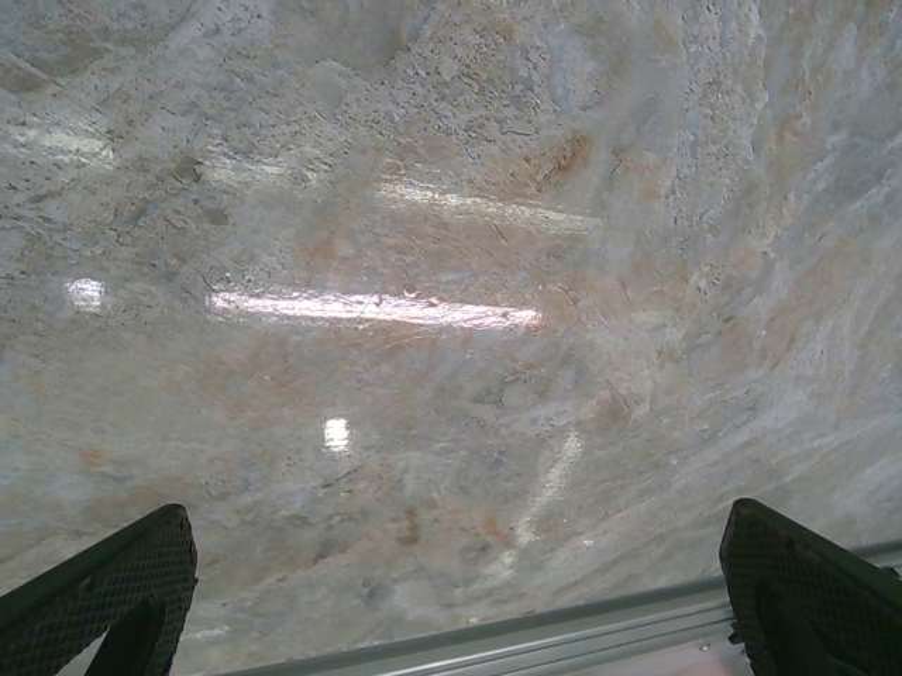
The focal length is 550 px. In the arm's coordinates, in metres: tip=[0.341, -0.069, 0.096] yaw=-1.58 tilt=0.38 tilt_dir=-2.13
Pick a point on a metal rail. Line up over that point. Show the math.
Metal rail: at (564, 635)
Where the gripper would land: (357, 275)
Gap right in the picture ≈ 0.112 m
Gap up in the picture ≈ -0.323 m
Picture right, in the arm's axes = (cos(yaw), sin(yaw)) = (cos(-1.58), sin(-1.58)) = (-0.009, -1.000)
Picture up, in the arm's axes = (-sin(yaw), cos(yaw)) = (1.000, -0.009)
Move = gap right · picture right + gap up · picture up = 0.112 · (-0.009, -1.000) + (-0.323) · (1.000, -0.009) = (-0.324, -0.109) m
New position = tip + move = (0.341, -0.069) + (-0.324, -0.109) = (0.017, -0.178) m
Distance to move = √((-0.324)² + (-0.109)²) = 0.342 m
Lined up before the move (within 0.02 m)? 0.342 ≥ 0.02, so no
